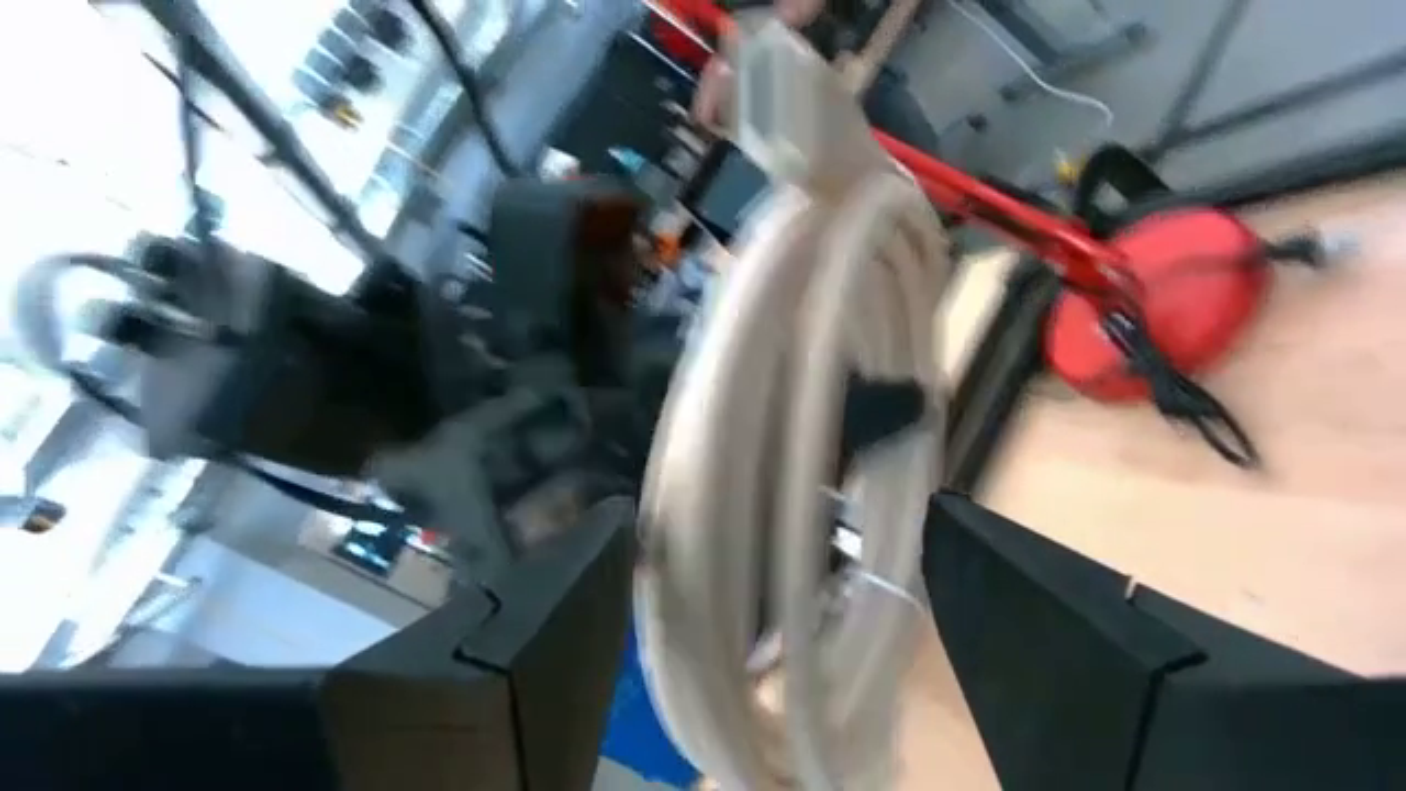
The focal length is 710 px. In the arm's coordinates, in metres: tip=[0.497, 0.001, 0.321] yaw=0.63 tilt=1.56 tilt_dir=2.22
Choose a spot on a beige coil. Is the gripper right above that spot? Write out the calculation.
Beige coil: pixel (802, 418)
Where the gripper would land: (775, 520)
Error right in the image ≈ 0.013 m
Error up in the image ≈ 0.009 m
Image right, in the arm's axes = (cos(yaw), sin(yaw)) = (cos(0.63), sin(0.63)) = (0.808, 0.589)
Image up, in the arm's axes = (-sin(yaw), cos(yaw)) = (-0.589, 0.808)
Move = error right * image right + error up * image up = 0.013 * (0.808, 0.589) + 0.009 * (-0.589, 0.808) = (0.005, 0.015) m
Target = tip + move = (0.497, 0.001) + (0.005, 0.015) = (0.502, 0.016) m
Length of the move = sqrt(0.005^2 + 0.015^2) = 0.016 m
Lined up (within 0.02 m)? 0.016 < 0.02, so yes
